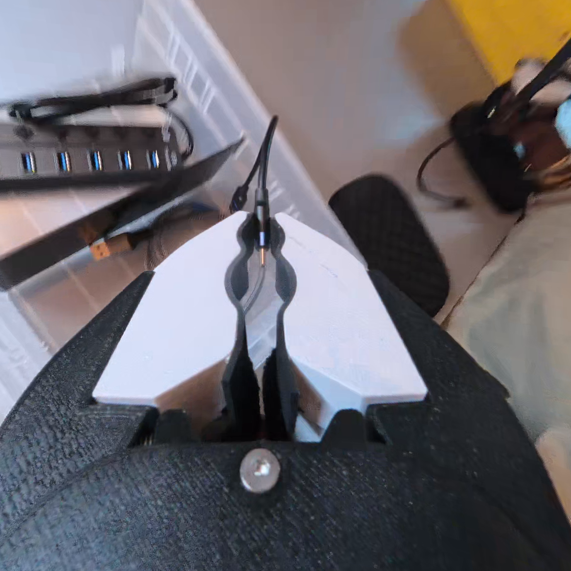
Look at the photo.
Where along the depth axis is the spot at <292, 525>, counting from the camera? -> 4.9 centimeters
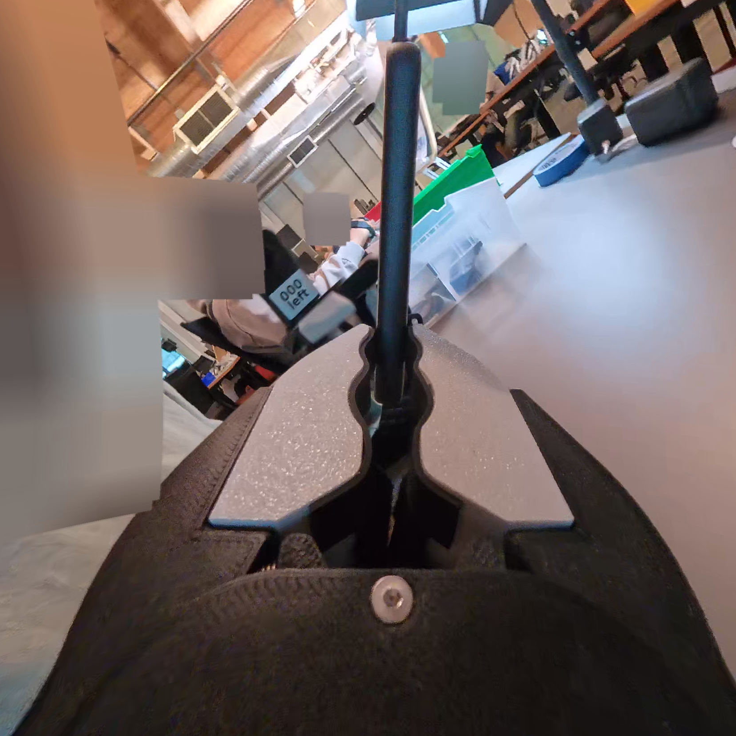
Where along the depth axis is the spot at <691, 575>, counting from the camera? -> 13.7 centimeters
